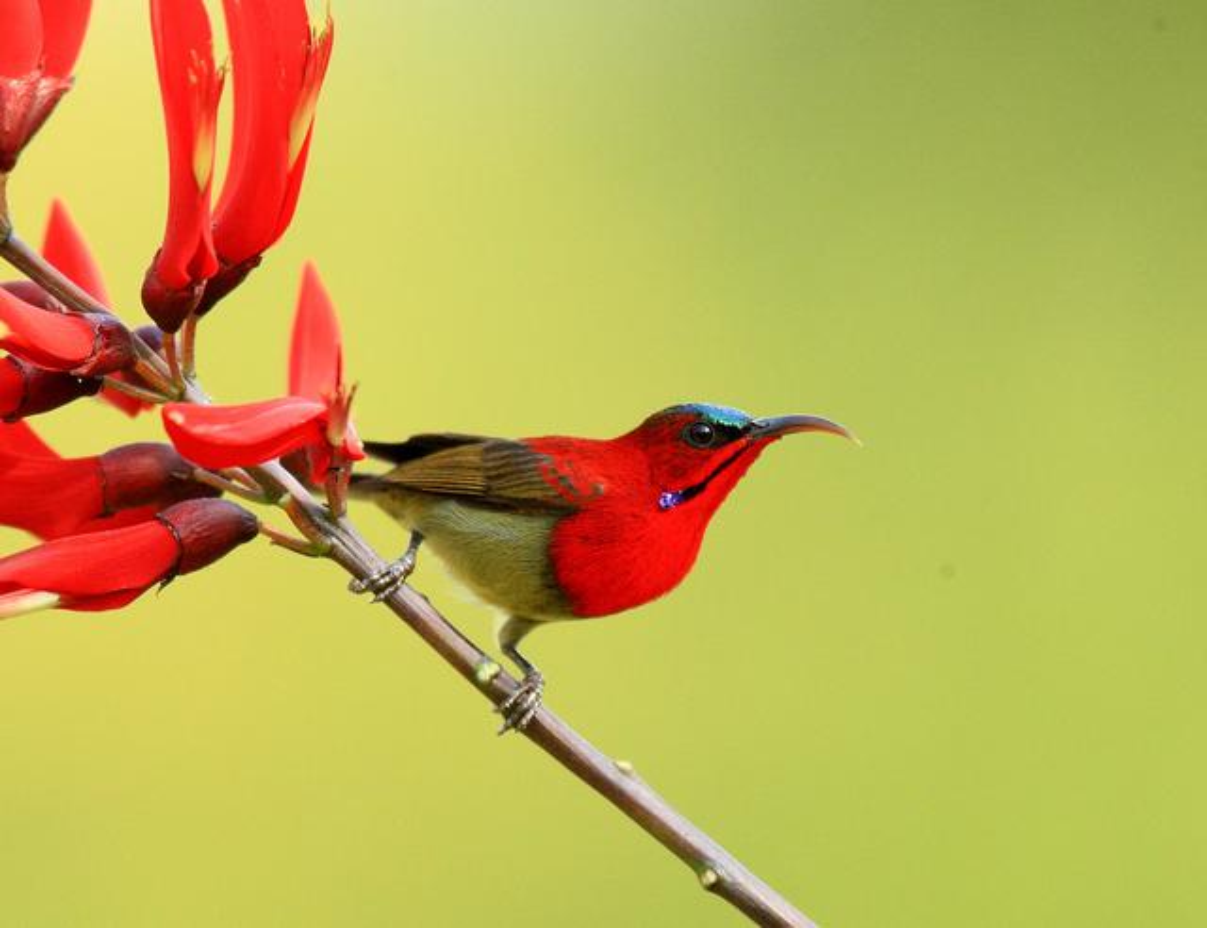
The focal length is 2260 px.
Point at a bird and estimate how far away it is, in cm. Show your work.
Location: (568, 513)
Opposite edges: (349, 585), (855, 438)
Size in the image = sqrt((855 - 349)^2 + (585 - 438)^2) = 527 px
True size: about 9.6 cm
Distance = focal length * true size / size in the image = 2260 * 9.6 / 527 = 41.2 cm
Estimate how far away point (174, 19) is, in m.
0.340
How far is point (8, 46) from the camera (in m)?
0.349
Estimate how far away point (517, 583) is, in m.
0.439
